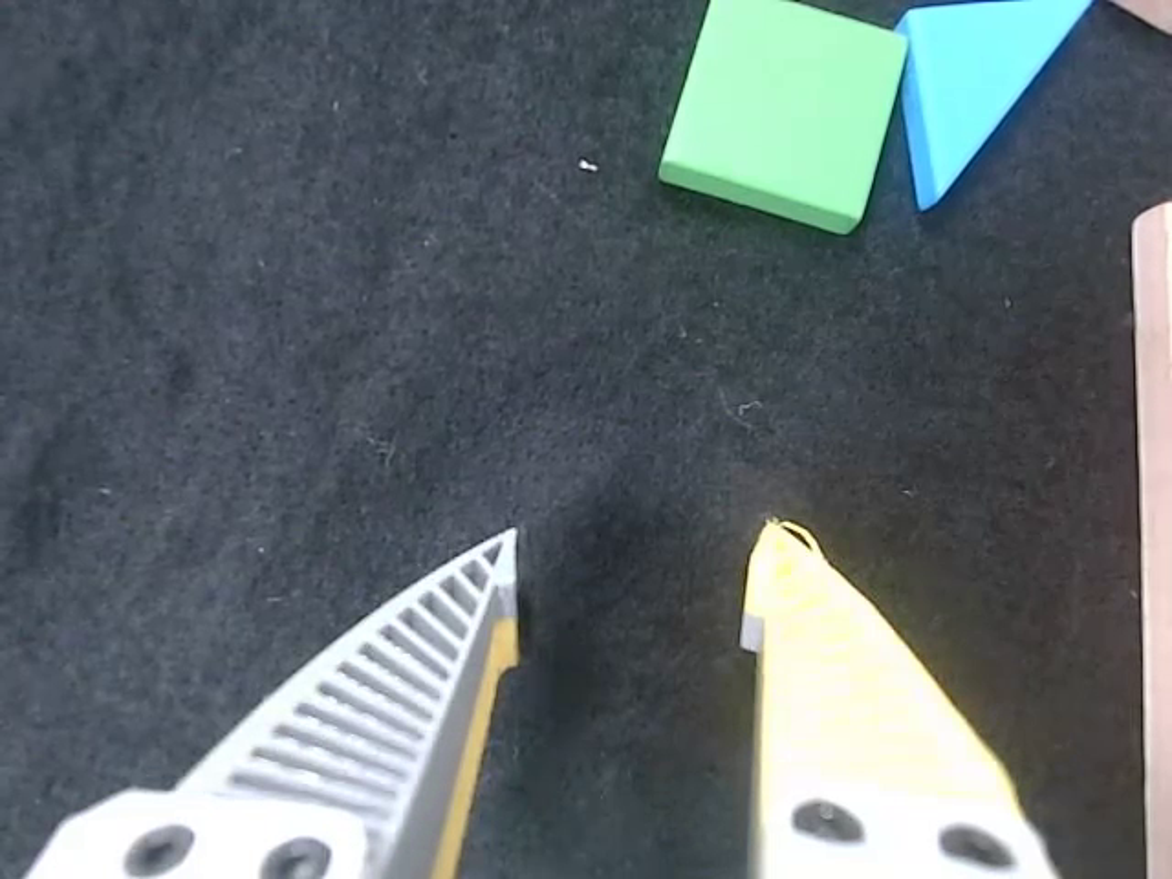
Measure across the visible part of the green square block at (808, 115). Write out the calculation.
Physical span ≈ 3.7 cm
Edge pixels: (687, 79), (883, 137)
Span in pixels = √((883 − 687)² + (137 − 79)²) = 204 px
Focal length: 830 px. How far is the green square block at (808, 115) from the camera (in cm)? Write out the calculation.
Depth = focal length × physical span ÷ span in pixels = 830 × 3.7 ÷ 204 = 15.1 cm
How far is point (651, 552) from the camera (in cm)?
14.8
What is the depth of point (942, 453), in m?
0.15
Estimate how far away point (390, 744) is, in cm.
8.8
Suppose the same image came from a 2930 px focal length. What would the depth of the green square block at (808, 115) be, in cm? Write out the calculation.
Depth = focal length × physical span ÷ span in pixels = 2930 × 3.7 ÷ 204 = 53.1 cm
